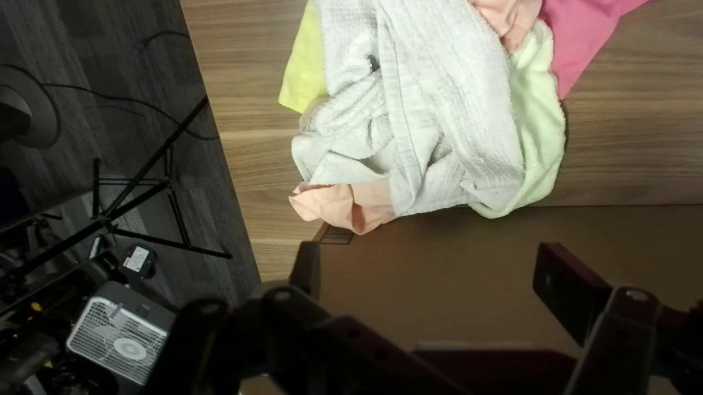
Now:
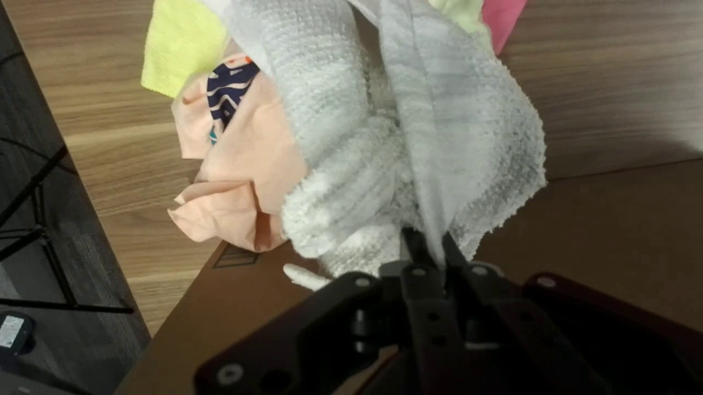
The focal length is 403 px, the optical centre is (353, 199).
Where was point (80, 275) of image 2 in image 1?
[193, 221]
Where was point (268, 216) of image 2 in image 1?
[360, 207]
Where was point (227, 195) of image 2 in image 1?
[331, 189]
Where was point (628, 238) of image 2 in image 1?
[643, 267]
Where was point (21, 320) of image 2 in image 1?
[146, 251]
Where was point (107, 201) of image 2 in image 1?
[243, 181]
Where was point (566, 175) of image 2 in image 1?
[614, 203]
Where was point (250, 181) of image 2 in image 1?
[350, 182]
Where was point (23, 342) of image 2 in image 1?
[147, 269]
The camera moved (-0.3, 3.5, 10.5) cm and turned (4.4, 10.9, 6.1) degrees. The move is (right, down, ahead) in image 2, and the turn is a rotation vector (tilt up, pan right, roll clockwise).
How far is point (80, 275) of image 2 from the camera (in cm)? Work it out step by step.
Same point in image 1: (193, 221)
Lens distortion: small
With the camera's turn undone = (193, 221) rotated by (-4.4, -10.9, -6.1) degrees = (99, 279)
Parallax in x = 99 − 80 = 19 px
Pixels from centre = 99 − 353 = -254 px
Depth = (focal length × move right − pixels from centre × move ahead) ÷ parallax = (403 × (-0.3) − (-254) × 10.5) ÷ 19 = (-120.9 − (-2667)) ÷ 19 = 2546.1 ÷ 19 = 134.0 cm
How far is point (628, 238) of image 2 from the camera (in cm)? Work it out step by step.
Same point in image 1: (643, 267)
Lens distortion: small
With the camera's turn undone = (643, 267) rotated by (-4.4, -10.9, -6.1) degrees = (549, 266)
Parallax in x = 549 − 628 = -79 px
Pixels from centre = 549 − 353 = 196 px
Depth = (focal length × move right − pixels from centre × move ahead) ÷ parallax = (403 × (-0.3) − 196 × 10.5) ÷ (-79) = (-120.9 − 2058) ÷ (-79) = -2178.9 ÷ (-79) = 27.6 cm
